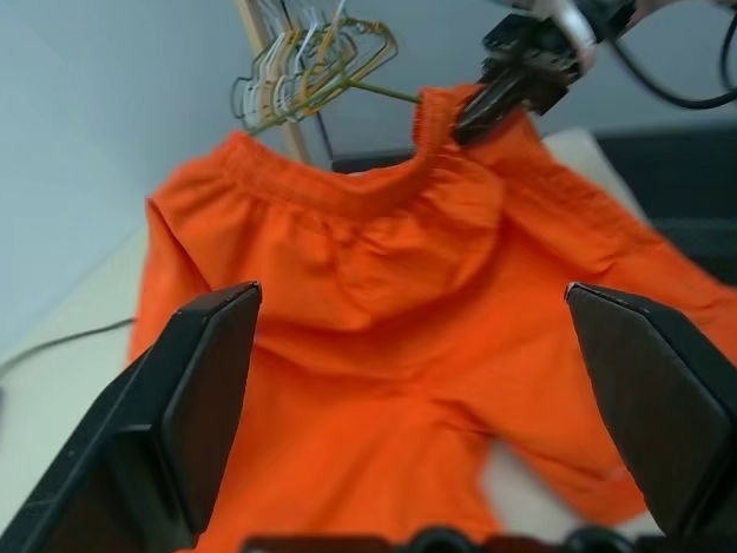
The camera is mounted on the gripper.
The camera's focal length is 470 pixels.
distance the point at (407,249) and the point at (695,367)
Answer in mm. Roughly 242 mm in a straight line.
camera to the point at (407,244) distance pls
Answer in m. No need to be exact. Close to 0.31 m.
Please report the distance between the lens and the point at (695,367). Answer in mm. Roughly 67 mm.
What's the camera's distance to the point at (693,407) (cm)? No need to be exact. I'd say 7 cm.
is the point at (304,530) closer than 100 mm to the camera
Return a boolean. False
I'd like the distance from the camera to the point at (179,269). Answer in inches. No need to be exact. Roughly 10 in.
